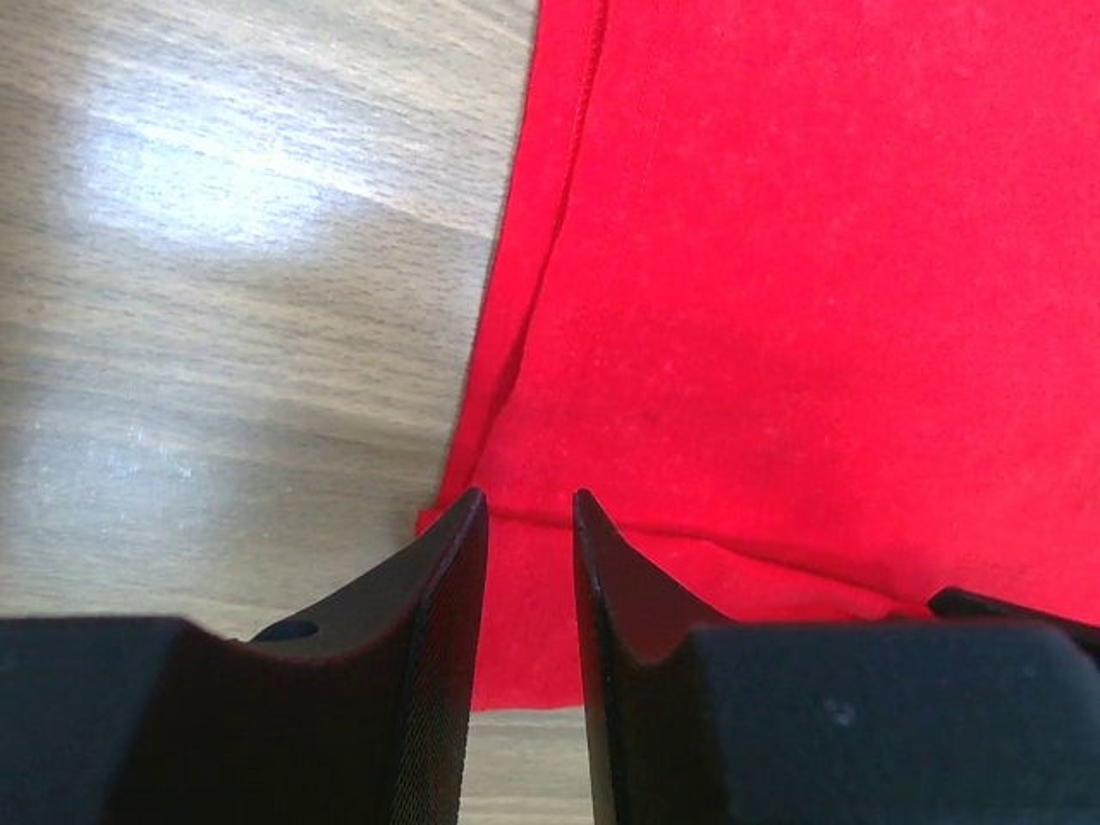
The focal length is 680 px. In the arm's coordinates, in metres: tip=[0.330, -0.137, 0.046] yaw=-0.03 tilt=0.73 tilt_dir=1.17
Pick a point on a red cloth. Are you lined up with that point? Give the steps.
Red cloth: pixel (793, 313)
Spot straight below the gripper: (494, 469)
Gap right in the picture: about 0.089 m
Gap up in the picture: about 0.040 m
Picture right, in the arm's axes = (cos(yaw), sin(yaw)) = (cos(-0.03), sin(-0.03)) = (1.000, -0.030)
Picture up, in the arm's axes = (-sin(yaw), cos(yaw)) = (0.030, 1.000)
Move = gap right * picture right + gap up * picture up = 0.089 * (1.000, -0.030) + 0.040 * (0.030, 1.000) = (0.090, 0.037) m
New position = tip + move = (0.330, -0.137) + (0.090, 0.037) = (0.420, -0.100) m
Length of the move = sqrt(0.090^2 + 0.037^2) = 0.097 m
Lined up (within 0.02 m)? 0.097 >= 0.02, so no
